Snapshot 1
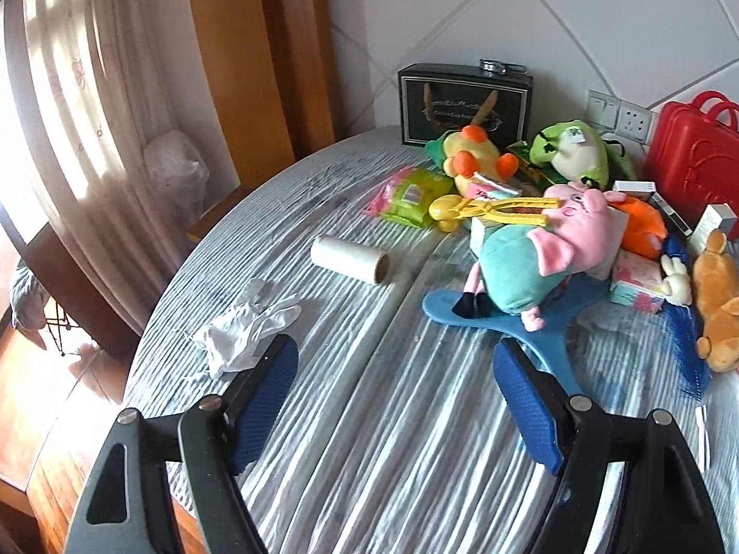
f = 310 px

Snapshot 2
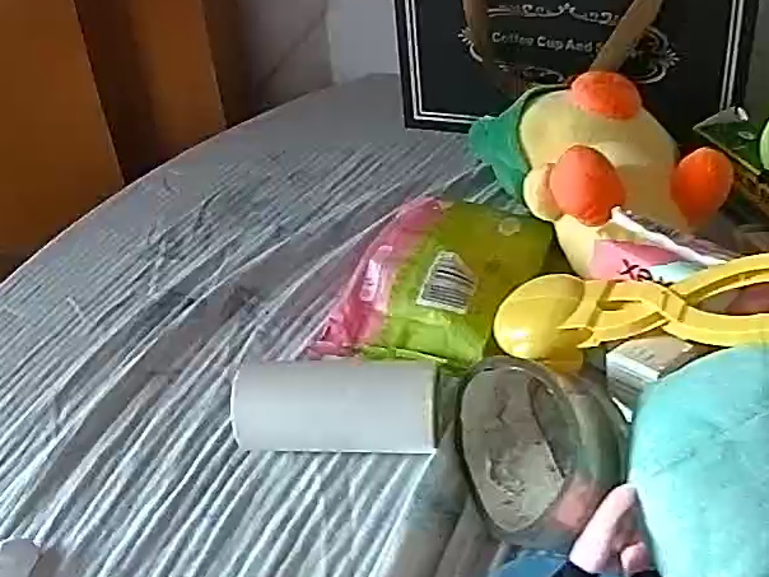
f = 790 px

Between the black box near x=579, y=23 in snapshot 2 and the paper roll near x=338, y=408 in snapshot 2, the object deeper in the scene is the black box.
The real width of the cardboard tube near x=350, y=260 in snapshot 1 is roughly 4.4 centimetres.
